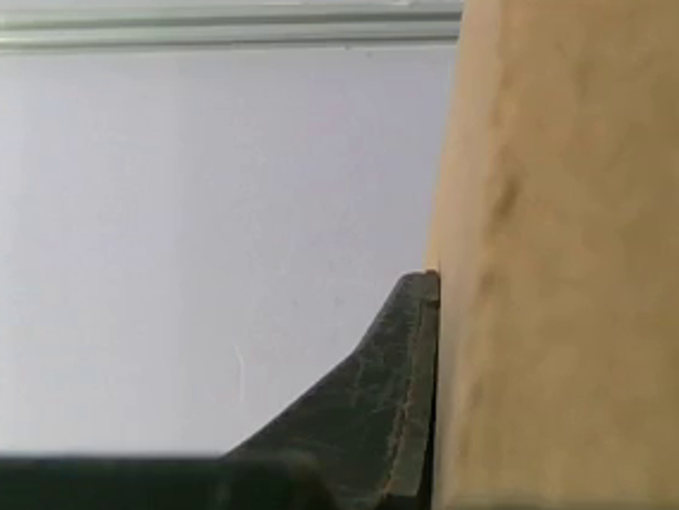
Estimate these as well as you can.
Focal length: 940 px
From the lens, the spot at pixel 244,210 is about 828 millimetres away.
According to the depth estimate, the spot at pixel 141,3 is 837 millimetres from the camera.
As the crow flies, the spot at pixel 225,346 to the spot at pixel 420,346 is 701 millimetres.
